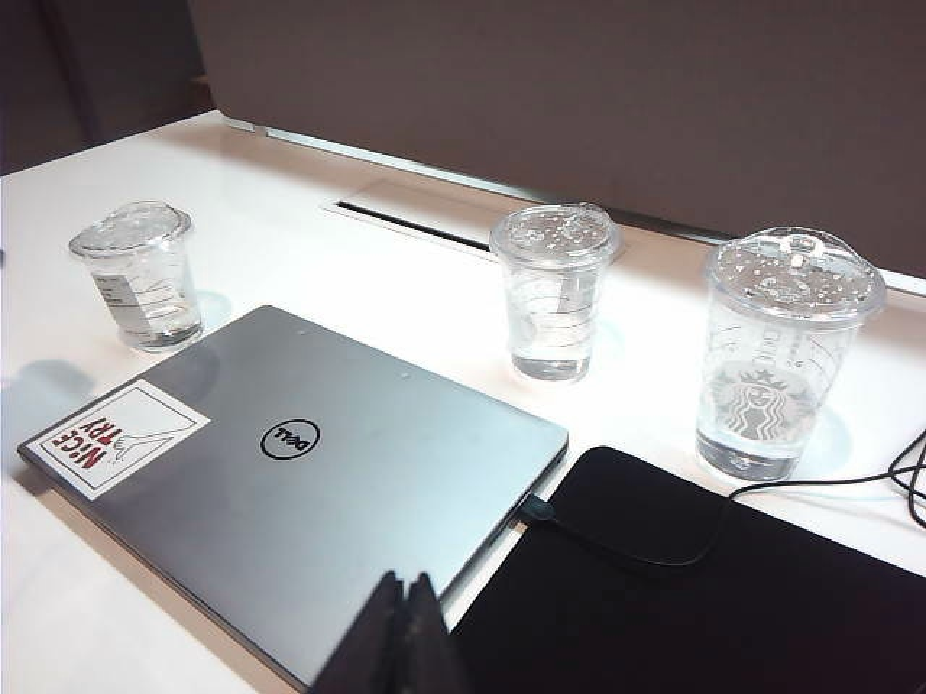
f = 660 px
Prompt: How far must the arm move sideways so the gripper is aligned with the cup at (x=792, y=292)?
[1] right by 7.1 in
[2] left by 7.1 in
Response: 1

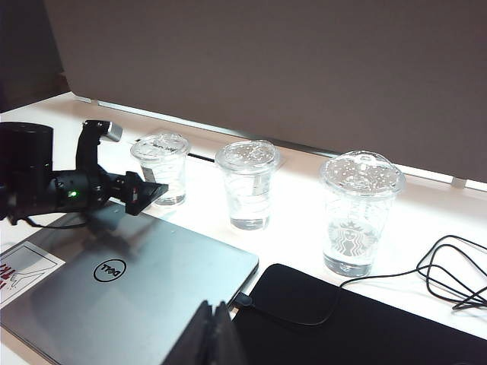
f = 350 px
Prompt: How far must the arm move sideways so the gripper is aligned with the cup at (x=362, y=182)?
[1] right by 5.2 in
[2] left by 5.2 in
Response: 1

